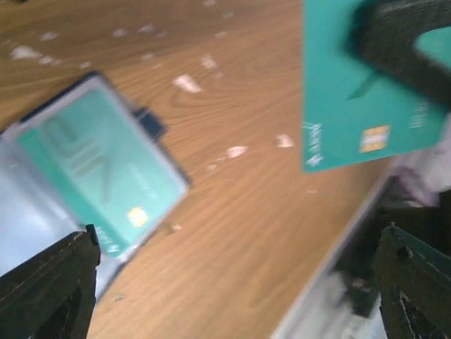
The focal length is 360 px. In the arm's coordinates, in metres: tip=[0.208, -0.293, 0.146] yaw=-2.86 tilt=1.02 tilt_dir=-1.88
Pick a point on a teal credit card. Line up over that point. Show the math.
Teal credit card: pixel (111, 174)
Spot straight below the gripper: (63, 252)
Gap right in the picture ~ 0.016 m
Gap up in the picture ~ 0.042 m
Picture right, in the arm's axes = (cos(yaw), sin(yaw)) = (cos(-2.86), sin(-2.86)) = (-0.961, -0.278)
Picture up, in the arm's axes = (-sin(yaw), cos(yaw)) = (0.278, -0.961)
Move = gap right * picture right + gap up * picture up = 0.016 * (-0.961, -0.278) + 0.042 * (0.278, -0.961) = (-0.004, -0.045) m
Goal = tip + move = (0.208, -0.293) + (-0.004, -0.045) = (0.204, -0.338) m
Length of the move = sqrt((-0.004)**2 + (-0.045)**2) = 0.045 m
Lined up to begin with (within 0.02 m)? 0.045 >= 0.02, so no
